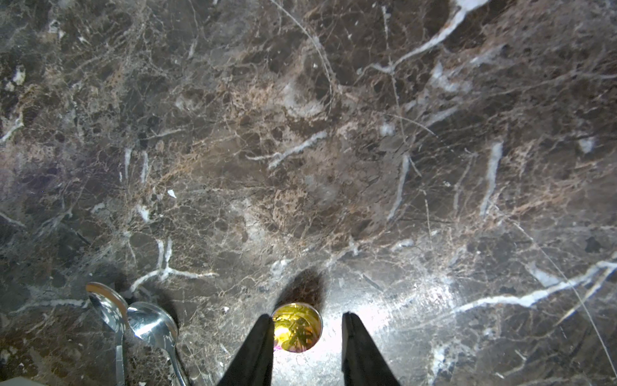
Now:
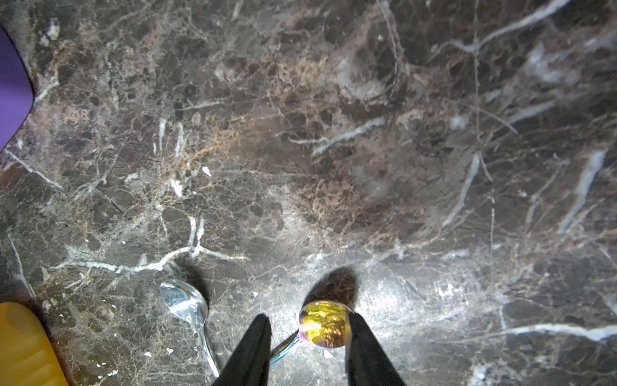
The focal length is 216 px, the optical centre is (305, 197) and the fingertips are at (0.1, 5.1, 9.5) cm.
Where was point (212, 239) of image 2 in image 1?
[180, 259]
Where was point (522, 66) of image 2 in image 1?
[429, 81]
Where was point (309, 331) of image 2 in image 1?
[278, 337]
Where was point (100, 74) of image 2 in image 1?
[66, 112]
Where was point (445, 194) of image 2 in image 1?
[385, 191]
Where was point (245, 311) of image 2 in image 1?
[218, 328]
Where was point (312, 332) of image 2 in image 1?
[281, 338]
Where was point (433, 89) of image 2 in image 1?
[363, 104]
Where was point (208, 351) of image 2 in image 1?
[182, 378]
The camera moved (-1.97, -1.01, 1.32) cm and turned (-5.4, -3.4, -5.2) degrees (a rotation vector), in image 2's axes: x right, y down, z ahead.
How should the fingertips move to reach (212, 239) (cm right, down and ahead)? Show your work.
In image 1: (180, 259)
Lens distortion: small
Without the rotation = (180, 259) rotated by (5.4, 3.4, 5.2) degrees = (195, 226)
Disparity in x = 195 - 212 = -17 px
Pixels from centre = 195 - 305 = -110 px
Depth = (focal length × move right - pixels from centre × move ahead) / disparity = (216 × (-1.97) - (-110) × 1.32) / (-17) = (-425.52 - (-145.2)) / (-17) = -280.32 / (-17) = 16.5 cm
Right of the camera ≈ -7.1 cm
Down from the camera ≈ 2.9 cm
Offset = (right, down, depth) - fingertips = (-7.1, 2.9, 16.5) - (0.1, 5.1, 9.5) = (-7.2, -2.2, 7.0) cm
Would closing now pinch that exact spot? no
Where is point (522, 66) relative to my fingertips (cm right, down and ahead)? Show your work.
In image 1: (429, 81)
Lens distortion: small
Without the rotation = (429, 81) rotated by (5.4, 3.4, 5.2) degrees = (467, 62)
Disparity in x = 467 - 522 = -55 px
Pixels from centre = 467 - 305 = 162 px
Depth = (focal length × move right - pixels from centre × move ahead) / disparity = (216 × (-1.97) - 162 × 1.32) / (-55) = (-425.52 - 213.84) / (-55) = -639.36 / (-55) = 11.6 cm
Right of the camera ≈ 11.7 cm
Down from the camera ≈ -6.6 cm
Offset = (right, down, depth) - fingertips = (11.7, -6.6, 11.6) - (0.1, 5.1, 9.5) = (11.6, -11.7, 2.1) cm
Would closing now pinch that exact spot? no
